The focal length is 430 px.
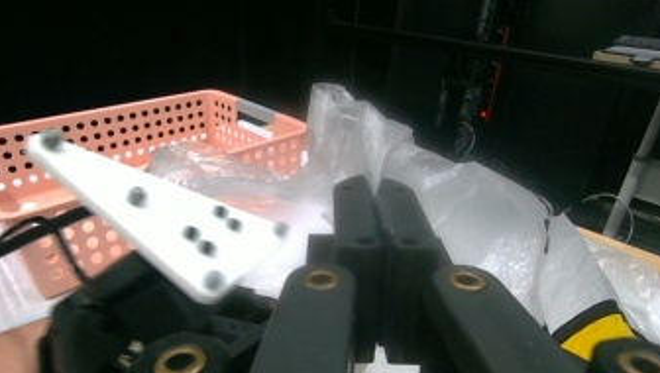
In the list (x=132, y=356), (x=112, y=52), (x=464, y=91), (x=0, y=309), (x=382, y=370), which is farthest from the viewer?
(x=464, y=91)

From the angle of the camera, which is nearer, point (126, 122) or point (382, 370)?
point (382, 370)

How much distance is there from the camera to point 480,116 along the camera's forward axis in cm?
195.7

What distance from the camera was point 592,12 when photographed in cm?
161.0

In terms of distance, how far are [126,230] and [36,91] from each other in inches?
36.04

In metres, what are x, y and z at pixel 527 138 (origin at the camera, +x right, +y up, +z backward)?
(0.830, 0.202, -1.790)

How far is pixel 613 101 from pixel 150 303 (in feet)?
5.576

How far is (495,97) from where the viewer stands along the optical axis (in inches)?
75.38

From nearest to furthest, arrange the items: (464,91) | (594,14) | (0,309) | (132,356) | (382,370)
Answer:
(132,356), (382,370), (0,309), (594,14), (464,91)

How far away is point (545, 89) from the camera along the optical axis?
168.6 cm

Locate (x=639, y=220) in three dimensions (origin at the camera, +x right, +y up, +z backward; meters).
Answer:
(1.081, -0.120, -1.466)

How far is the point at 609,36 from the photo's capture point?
157.5cm

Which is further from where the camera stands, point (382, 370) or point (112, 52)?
point (112, 52)

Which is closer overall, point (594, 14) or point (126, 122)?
point (126, 122)

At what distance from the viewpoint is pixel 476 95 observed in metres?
1.944

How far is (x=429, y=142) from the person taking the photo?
1761mm

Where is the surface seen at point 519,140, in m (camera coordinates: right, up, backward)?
(0.812, 0.197, -1.824)

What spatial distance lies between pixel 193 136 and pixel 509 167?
1624 millimetres

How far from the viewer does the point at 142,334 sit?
0.163 meters

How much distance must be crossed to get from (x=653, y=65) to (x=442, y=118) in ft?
3.124

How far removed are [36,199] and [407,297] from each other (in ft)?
1.690

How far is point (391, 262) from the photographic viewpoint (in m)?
0.080

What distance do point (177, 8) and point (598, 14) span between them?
58.77 inches
